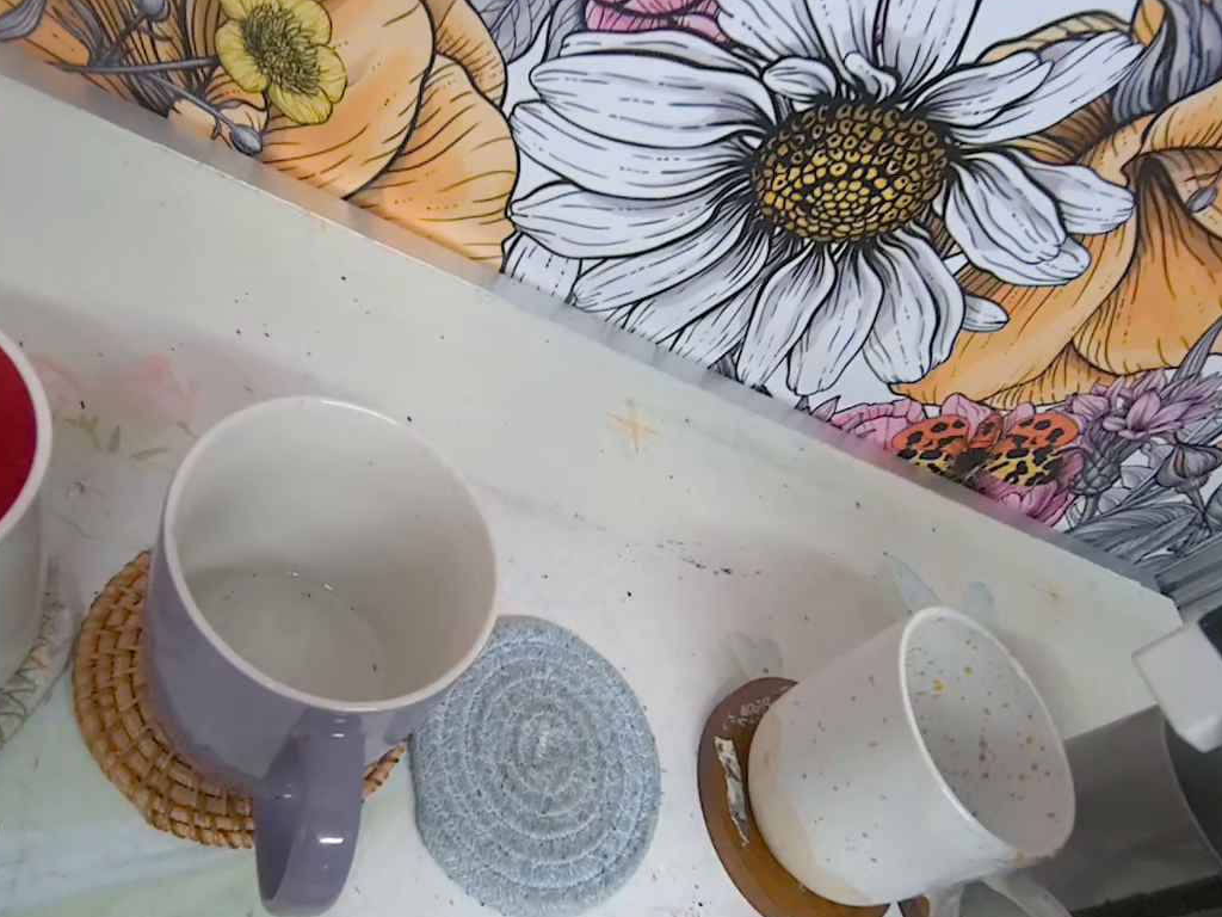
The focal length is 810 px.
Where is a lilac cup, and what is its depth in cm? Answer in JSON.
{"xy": [381, 548], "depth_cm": 26.4}
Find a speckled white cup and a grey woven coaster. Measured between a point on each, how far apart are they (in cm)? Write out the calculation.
Speckled white cup: at (914, 792), depth: about 27.2 cm
Grey woven coaster: at (532, 752), depth: about 30.8 cm
Offset in the image plane: about 13.2 cm
Depth offset = 30.8 - 27.2 = 3.6 cm
Straight-line distance = sqrt(offset in the image plane^2 + depth offset^2) = sqrt(13.2^2 + 3.6^2) = 13.7 cm
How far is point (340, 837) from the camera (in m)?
0.188
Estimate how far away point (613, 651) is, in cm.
36.2
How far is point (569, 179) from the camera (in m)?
0.431
